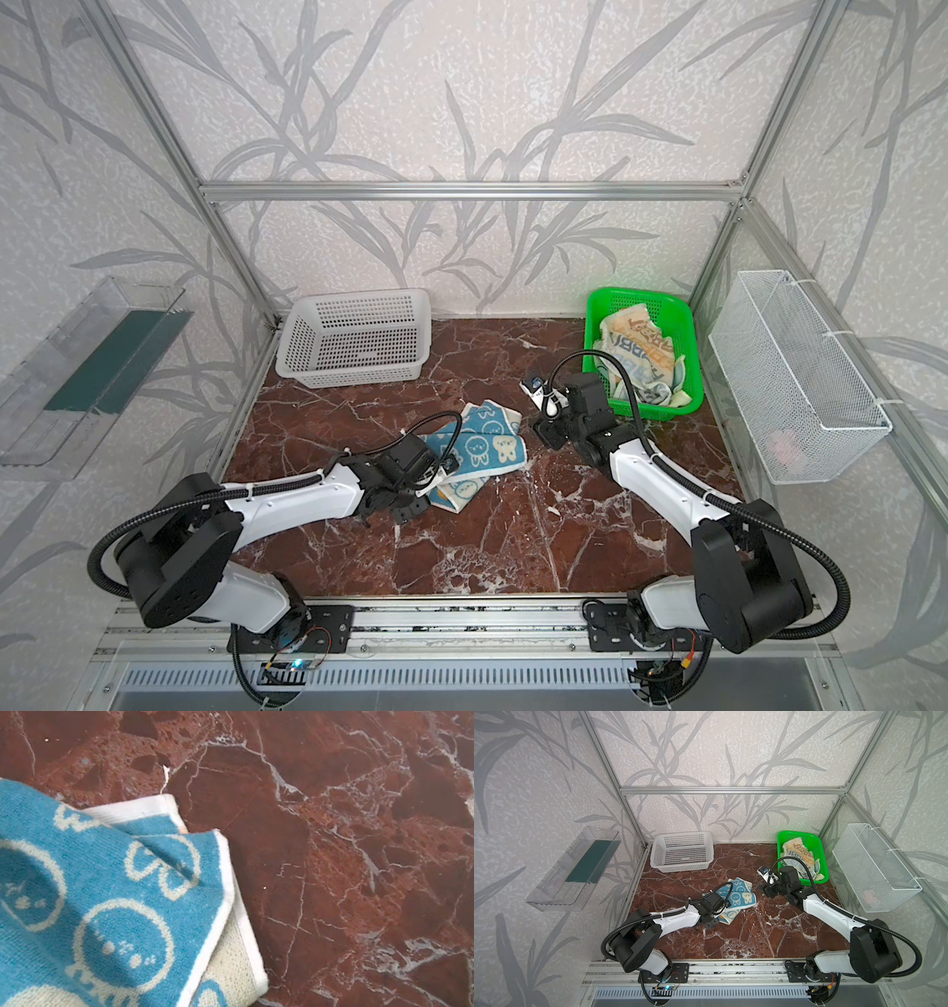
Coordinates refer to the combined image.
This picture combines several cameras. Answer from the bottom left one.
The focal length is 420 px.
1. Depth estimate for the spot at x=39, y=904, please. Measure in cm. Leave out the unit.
23.1
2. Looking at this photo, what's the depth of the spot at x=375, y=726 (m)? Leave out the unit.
0.349
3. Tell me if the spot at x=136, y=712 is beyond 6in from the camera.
yes
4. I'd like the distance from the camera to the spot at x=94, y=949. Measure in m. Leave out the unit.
0.225
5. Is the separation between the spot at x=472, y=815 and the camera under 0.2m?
no
